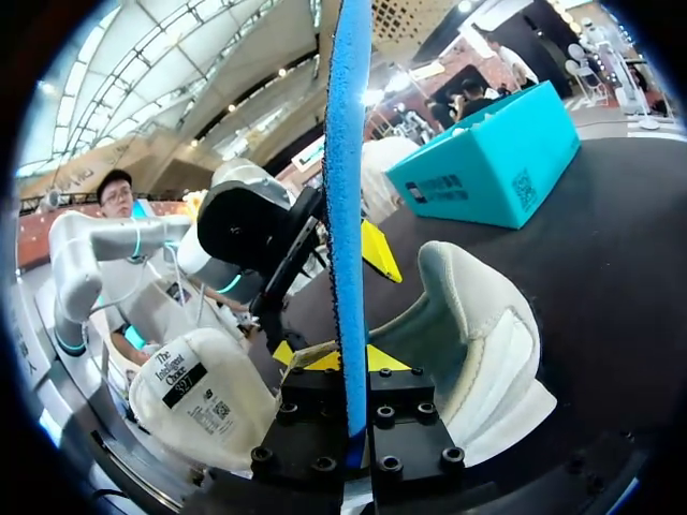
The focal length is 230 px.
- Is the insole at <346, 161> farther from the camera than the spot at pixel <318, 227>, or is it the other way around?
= spot at pixel <318, 227>
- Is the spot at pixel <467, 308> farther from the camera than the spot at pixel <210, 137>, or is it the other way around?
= spot at pixel <210, 137>
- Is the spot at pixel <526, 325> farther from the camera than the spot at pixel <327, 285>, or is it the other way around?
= spot at pixel <327, 285>
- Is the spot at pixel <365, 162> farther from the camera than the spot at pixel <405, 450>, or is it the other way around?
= spot at pixel <365, 162>
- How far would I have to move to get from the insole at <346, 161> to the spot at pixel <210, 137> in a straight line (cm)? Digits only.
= 668.4
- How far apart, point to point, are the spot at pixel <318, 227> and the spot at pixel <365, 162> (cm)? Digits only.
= 90.7
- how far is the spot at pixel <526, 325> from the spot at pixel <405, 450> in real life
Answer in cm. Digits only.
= 7.4
